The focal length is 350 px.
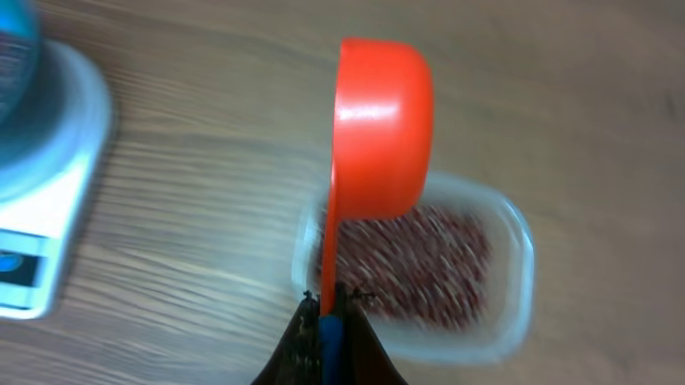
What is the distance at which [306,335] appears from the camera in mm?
70

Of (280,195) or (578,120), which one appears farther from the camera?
(578,120)

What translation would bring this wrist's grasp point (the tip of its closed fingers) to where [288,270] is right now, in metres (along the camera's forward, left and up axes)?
(0.196, 0.043, -0.031)

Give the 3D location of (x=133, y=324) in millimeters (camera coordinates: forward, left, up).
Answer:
(273, 164, -106)

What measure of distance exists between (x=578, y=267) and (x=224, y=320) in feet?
1.02

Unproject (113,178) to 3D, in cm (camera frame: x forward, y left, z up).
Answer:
(29.5, 19.3, 1.1)

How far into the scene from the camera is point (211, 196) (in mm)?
298

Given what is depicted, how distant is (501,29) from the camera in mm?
355

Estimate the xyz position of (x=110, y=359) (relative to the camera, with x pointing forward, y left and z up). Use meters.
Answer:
(0.267, 0.177, -0.131)

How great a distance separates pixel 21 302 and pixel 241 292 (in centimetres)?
15.8

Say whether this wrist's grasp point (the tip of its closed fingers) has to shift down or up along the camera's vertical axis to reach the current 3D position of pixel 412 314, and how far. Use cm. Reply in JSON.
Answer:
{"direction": "down", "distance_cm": 5.9}

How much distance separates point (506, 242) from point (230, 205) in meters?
0.23

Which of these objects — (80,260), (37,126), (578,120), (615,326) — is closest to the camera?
(37,126)

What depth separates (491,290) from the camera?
0.875 feet

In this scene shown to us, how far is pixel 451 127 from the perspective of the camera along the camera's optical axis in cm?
32.8

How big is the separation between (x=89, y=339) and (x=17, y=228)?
10.0cm

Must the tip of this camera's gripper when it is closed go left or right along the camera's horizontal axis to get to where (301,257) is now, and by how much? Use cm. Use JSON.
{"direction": "left", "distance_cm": 3.2}

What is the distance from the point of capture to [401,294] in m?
0.27

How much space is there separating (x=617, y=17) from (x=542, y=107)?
0.475 ft

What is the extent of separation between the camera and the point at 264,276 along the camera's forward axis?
0.29m

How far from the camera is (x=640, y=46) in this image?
363 millimetres

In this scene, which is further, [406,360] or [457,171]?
[457,171]

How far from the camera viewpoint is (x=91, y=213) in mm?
288

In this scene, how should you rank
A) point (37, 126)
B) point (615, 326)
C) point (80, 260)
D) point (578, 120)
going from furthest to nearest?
1. point (578, 120)
2. point (615, 326)
3. point (80, 260)
4. point (37, 126)

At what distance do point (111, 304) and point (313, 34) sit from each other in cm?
29.5

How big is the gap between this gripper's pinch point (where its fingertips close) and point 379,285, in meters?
0.18

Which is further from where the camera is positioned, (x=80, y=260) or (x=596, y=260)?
(x=596, y=260)
